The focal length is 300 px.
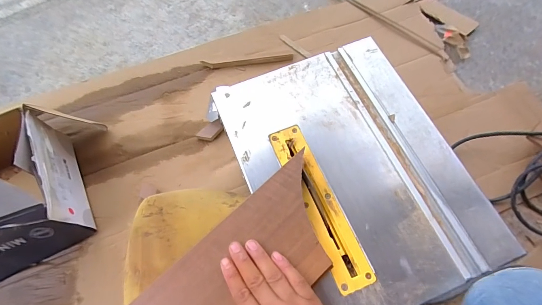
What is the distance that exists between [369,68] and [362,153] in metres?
0.153

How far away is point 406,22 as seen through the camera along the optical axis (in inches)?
34.46

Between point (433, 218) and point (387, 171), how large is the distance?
8.3 cm

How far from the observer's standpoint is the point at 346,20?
0.876 meters

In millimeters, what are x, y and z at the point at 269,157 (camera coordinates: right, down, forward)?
(-3, 8, 437)

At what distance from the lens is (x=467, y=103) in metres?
0.777

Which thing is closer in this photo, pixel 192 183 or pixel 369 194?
pixel 369 194

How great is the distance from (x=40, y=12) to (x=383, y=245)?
3.602ft

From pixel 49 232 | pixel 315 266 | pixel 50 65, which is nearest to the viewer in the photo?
pixel 315 266

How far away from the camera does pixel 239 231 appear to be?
374 millimetres

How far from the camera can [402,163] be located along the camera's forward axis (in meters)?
0.434

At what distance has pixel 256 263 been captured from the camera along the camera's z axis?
1.138ft

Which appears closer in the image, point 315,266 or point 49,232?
point 315,266

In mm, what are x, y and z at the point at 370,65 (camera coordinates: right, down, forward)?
(162, -140, 496)

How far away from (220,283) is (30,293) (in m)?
0.511

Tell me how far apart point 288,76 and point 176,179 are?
14.74 inches

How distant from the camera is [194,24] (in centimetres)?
88.3

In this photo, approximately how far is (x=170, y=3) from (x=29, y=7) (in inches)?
16.35

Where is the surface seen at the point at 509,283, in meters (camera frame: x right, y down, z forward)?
(0.242, 0.134, 0.307)

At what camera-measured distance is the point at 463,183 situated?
420 mm

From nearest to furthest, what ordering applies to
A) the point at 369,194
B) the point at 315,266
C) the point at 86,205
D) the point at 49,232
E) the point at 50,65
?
the point at 315,266, the point at 369,194, the point at 49,232, the point at 86,205, the point at 50,65

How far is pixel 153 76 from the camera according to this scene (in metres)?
0.799

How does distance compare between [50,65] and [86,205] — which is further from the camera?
[50,65]
